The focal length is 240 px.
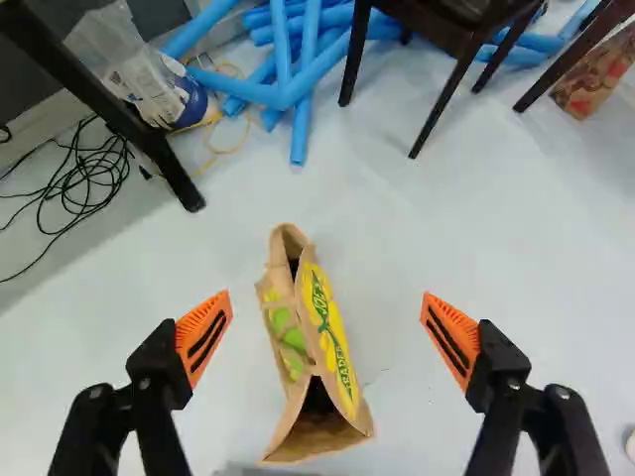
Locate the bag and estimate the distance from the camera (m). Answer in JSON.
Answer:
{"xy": [315, 346], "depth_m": 0.481}

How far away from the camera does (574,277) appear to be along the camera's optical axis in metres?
0.819

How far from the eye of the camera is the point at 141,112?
32.21 inches

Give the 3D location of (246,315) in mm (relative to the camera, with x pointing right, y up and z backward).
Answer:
(-258, -224, -774)

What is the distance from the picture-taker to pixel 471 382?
0.389ft

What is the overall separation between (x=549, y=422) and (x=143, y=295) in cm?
98.4

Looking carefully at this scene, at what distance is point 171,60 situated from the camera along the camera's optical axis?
77.5cm

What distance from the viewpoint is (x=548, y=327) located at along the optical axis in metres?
0.774

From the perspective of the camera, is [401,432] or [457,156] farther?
[457,156]

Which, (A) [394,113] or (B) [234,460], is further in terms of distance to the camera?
(A) [394,113]

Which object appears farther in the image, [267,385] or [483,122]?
[483,122]

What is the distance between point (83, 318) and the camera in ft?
2.500

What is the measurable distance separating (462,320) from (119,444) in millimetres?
184

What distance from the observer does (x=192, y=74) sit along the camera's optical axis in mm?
870

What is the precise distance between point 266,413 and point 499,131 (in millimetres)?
1333

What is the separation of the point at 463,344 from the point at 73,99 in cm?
138.9

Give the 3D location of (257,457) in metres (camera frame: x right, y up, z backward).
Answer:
(-0.196, -0.605, -0.673)

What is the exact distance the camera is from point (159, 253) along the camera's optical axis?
0.815 m
